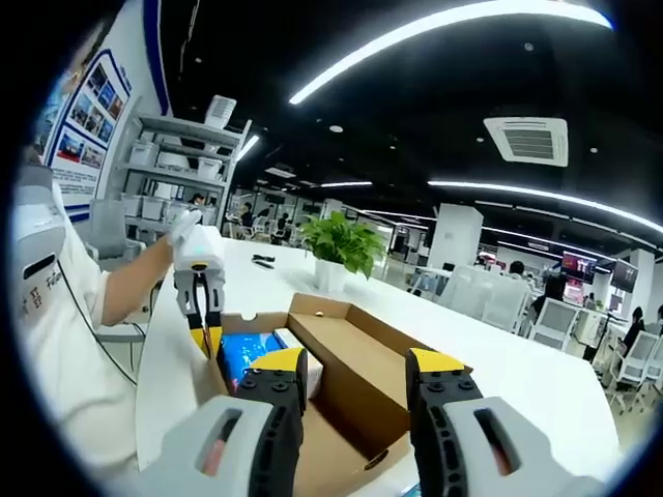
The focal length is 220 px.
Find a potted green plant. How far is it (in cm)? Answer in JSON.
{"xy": [344, 245], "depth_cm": 85.8}
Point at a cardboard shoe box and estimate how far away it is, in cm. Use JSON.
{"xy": [355, 419], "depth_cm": 22.6}
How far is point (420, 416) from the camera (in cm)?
6.4
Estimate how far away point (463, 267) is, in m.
1.144
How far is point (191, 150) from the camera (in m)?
2.389
